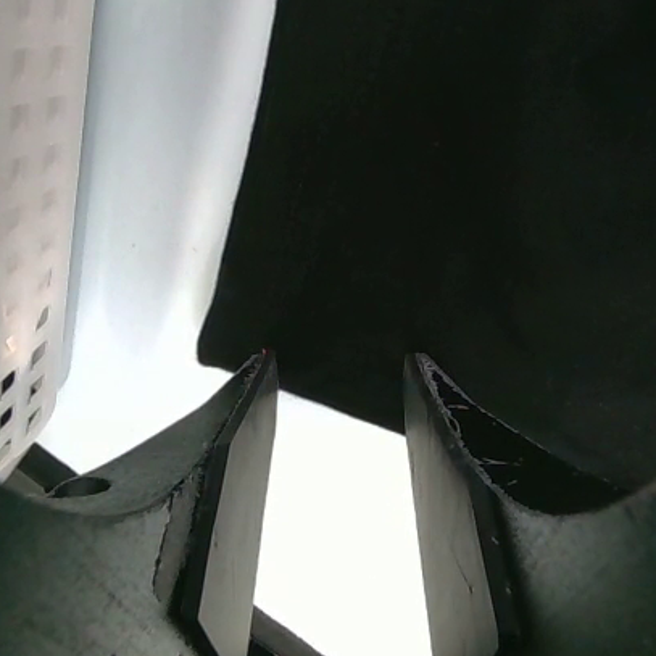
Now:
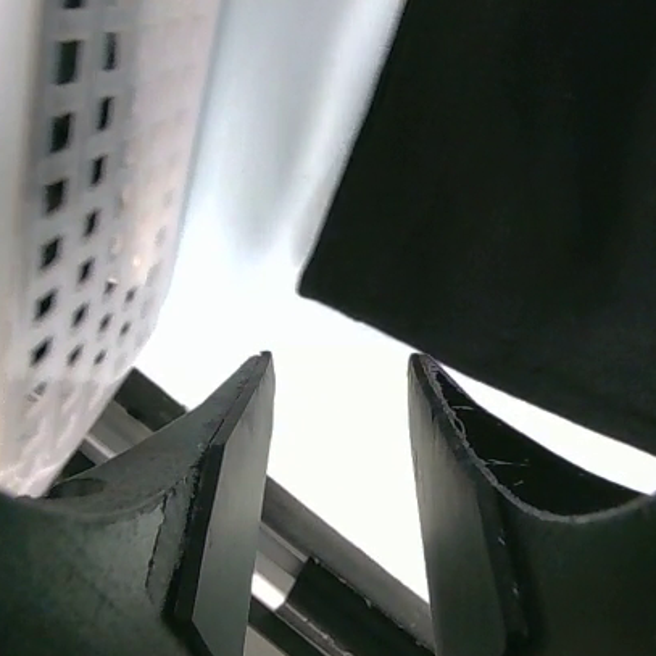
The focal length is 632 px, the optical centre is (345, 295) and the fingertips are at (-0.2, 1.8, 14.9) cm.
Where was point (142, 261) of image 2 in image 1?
[19, 346]
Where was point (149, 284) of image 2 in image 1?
[33, 368]
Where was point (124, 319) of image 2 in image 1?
[3, 408]
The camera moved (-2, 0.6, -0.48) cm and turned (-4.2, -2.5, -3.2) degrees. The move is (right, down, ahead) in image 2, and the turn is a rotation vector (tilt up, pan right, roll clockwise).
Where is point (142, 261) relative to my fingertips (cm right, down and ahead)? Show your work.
In image 1: (19, 346)
Lens distortion: small
With the camera's turn undone = (19, 346) rotated by (4.2, 2.5, 3.2) degrees = (53, 282)
Parallax in x = 53 - 142 = -89 px
Pixels from centre = 53 - 345 = -292 px
Depth = (focal length * move right - pixels from centre * move ahead) / parallax = (632 * (-2) - (-292) * (-0.48)) / (-89) = (-1264 - 140.16) / (-89) = -1404.16 / (-89) = 15.8 cm
Right of the camera = (x - centre x) * depth / focal length = (142 - 345) * 15.8 / 632 = -5.1 cm
Down from the camera = (y - centre y) * depth / focal length = (261 - 295) * 15.8 / 632 = -0.9 cm
From the fingertips = (right, down, depth) - fingertips = (-5.1, -0.9, 15.8) - (-0.2, 1.8, 14.9) = (-4.9, -2.7, 0.9) cm
Would closing now pinch that exact spot? no
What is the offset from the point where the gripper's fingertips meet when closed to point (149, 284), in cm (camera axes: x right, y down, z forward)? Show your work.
In image 1: (33, 368)
Lens distortion: small
With the camera's turn undone = (33, 368) rotated by (4.2, 2.5, 3.2) degrees = (66, 304)
Parallax in x = 66 - 149 = -83 px
Pixels from centre = 66 - 345 = -279 px
Depth = (focal length * move right - pixels from centre * move ahead) / parallax = (632 * (-2) - (-279) * (-0.48)) / (-83) = (-1264 - 133.92) / (-83) = -1397.92 / (-83) = 16.8 cm
Right of the camera = (x - centre x) * depth / focal length = (149 - 345) * 16.8 / 632 = -5.2 cm
Down from the camera = (y - centre y) * depth / focal length = (284 - 295) * 16.8 / 632 = -0.3 cm
From the fingertips = (right, down, depth) - fingertips = (-5.2, -0.3, 16.8) - (-0.2, 1.8, 14.9) = (-5.0, -2.1, 1.9) cm
Would closing now pinch that exact spot? no
